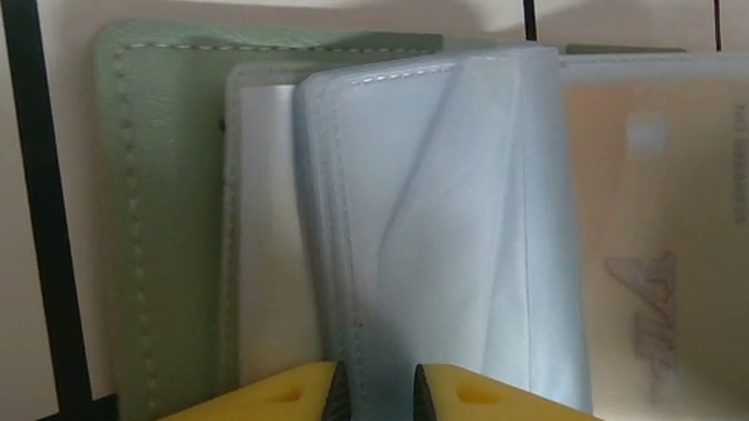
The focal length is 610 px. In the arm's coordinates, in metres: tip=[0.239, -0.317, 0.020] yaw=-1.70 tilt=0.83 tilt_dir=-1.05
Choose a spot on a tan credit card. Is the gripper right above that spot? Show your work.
Tan credit card: at (671, 131)
Where the gripper would land: (379, 389)
Gap right in the image ≈ 0.066 m
Gap up in the image ≈ 0.042 m
Image right, in the arm's axes = (cos(yaw), sin(yaw)) = (cos(-1.70), sin(-1.70)) = (-0.129, -0.992)
Image up, in the arm's axes = (-sin(yaw), cos(yaw)) = (0.992, -0.129)
Move = gap right × image right + gap up × image up = 0.066 × (-0.129, -0.992) + 0.042 × (0.992, -0.129) = (0.033, -0.071) m
Goal = tip + move = (0.239, -0.317) + (0.033, -0.071) = (0.272, -0.388) m
Distance to move = √(0.033² + (-0.071)²) = 0.078 m
Lined up (within 0.02 m)? 0.078 ≥ 0.02, so no
